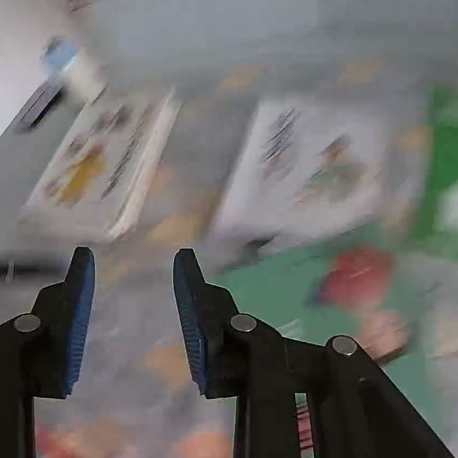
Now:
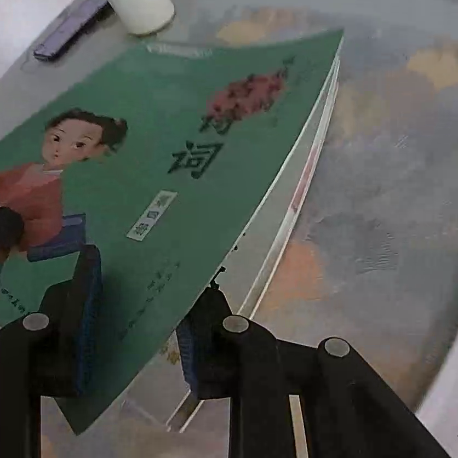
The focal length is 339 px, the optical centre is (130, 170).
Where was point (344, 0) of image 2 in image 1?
[193, 61]
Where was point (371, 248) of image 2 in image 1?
[192, 158]
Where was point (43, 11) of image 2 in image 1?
[5, 99]
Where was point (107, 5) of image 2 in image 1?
[63, 88]
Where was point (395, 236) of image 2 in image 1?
[202, 151]
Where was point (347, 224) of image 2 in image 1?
[181, 153]
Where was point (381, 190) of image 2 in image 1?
[196, 138]
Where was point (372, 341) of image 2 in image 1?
[196, 187]
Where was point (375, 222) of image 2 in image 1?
[193, 149]
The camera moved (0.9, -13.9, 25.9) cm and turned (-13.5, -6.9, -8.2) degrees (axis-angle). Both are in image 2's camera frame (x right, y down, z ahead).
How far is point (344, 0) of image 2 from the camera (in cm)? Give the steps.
In image 1: (193, 61)
Lens distortion: too large to triangulate
Depth ≈ 24.8 cm
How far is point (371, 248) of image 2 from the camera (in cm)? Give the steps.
In image 1: (192, 158)
Lens distortion: too large to triangulate
Depth ≈ 14.1 cm
